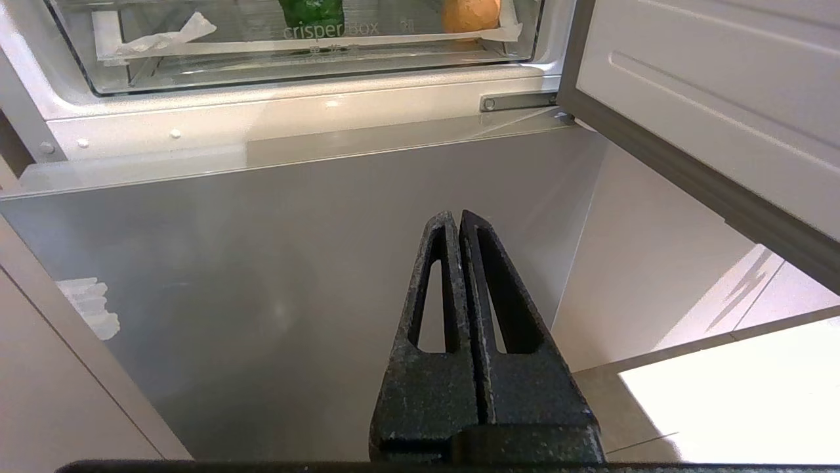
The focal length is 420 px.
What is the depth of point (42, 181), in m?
0.366
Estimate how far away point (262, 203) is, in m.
0.415
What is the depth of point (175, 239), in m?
0.413
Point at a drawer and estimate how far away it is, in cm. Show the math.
Pixel: (296, 63)
Edges: (70, 47), (536, 47)
Size in the image = 536 - 70 = 466 px
Actual size: about 44.8 cm
Distance from the camera = focal length * actual size / size in the image = 420 * 44.8 / 466 = 40.4 cm
